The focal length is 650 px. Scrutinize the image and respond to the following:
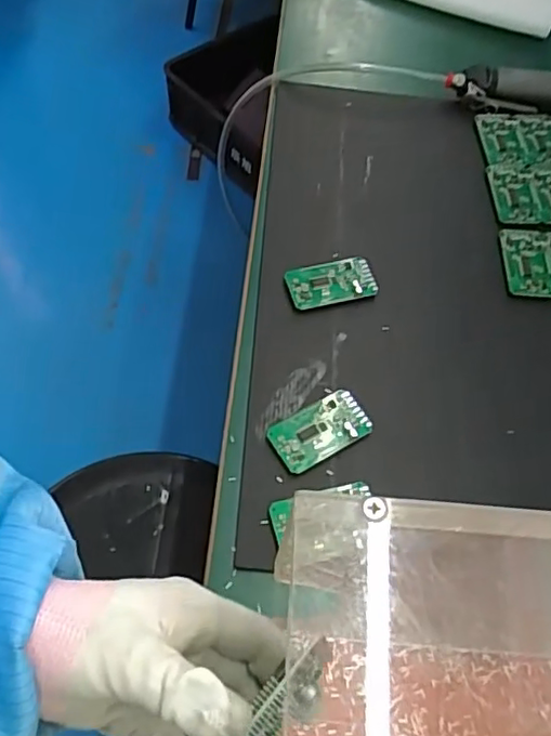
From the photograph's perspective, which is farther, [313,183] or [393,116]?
[393,116]

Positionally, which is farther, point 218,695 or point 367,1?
point 367,1

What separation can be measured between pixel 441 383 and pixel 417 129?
12.35 inches

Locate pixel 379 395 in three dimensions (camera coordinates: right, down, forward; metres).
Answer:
(0.085, 0.023, 0.533)

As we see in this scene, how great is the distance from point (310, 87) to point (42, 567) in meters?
0.62

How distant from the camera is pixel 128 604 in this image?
0.854 feet

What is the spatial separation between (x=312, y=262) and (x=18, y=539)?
38.7cm

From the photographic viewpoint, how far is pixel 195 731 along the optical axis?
229mm

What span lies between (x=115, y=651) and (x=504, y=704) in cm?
28.8

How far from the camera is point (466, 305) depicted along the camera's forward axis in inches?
22.74

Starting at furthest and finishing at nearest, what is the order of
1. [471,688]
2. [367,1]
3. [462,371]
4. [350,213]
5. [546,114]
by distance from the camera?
1. [367,1]
2. [546,114]
3. [350,213]
4. [462,371]
5. [471,688]

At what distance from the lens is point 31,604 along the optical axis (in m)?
0.23

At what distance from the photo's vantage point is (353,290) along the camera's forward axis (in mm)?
558

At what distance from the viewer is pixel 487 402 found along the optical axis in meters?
0.54

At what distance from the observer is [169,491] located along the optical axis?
71.2cm

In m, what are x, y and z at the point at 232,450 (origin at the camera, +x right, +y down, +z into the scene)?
(-0.033, 0.062, 0.484)

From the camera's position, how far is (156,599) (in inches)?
10.60

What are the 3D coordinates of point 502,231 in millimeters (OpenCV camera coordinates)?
(214, -129, 616)

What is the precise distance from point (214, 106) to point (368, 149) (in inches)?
44.46

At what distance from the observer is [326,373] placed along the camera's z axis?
0.53 metres

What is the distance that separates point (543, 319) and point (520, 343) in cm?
3.7

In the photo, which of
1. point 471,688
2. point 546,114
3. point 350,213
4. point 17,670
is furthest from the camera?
point 546,114

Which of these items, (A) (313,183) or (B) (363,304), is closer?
(B) (363,304)
